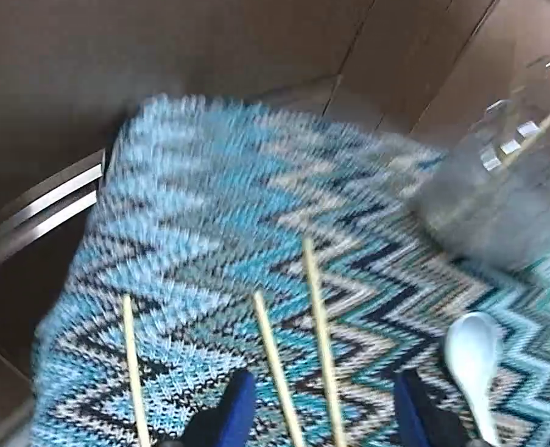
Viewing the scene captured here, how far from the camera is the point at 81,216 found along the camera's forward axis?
1.088ft

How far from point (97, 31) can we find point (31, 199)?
0.15m

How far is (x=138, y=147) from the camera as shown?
282mm

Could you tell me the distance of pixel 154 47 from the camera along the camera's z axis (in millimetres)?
276

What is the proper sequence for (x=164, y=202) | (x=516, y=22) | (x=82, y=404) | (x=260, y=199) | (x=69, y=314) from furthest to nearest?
1. (x=516, y=22)
2. (x=260, y=199)
3. (x=164, y=202)
4. (x=69, y=314)
5. (x=82, y=404)

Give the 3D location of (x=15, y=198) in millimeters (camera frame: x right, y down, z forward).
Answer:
(-220, -30, 261)

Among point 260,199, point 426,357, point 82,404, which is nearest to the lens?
point 82,404

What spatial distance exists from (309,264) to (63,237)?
9.66 inches

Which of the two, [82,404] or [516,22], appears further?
[516,22]

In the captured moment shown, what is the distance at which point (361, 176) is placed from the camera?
320 mm

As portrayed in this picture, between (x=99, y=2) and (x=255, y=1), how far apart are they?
15.6cm

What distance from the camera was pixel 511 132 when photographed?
0.22 meters

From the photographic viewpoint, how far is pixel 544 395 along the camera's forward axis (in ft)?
0.73

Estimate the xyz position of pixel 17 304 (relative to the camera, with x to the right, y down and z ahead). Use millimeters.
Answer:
(-274, 71, 319)

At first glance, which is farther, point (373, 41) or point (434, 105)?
point (434, 105)

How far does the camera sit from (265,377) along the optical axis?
196 millimetres

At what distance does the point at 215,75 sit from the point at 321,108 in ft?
0.86

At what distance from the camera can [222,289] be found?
22.4 centimetres

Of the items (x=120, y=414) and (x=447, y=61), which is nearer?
(x=120, y=414)

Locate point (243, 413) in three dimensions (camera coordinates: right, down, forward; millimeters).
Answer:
(-10, 55, 99)

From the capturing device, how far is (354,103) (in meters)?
0.66

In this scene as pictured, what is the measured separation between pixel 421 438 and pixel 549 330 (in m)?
0.29

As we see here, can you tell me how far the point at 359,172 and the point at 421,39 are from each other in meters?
0.51
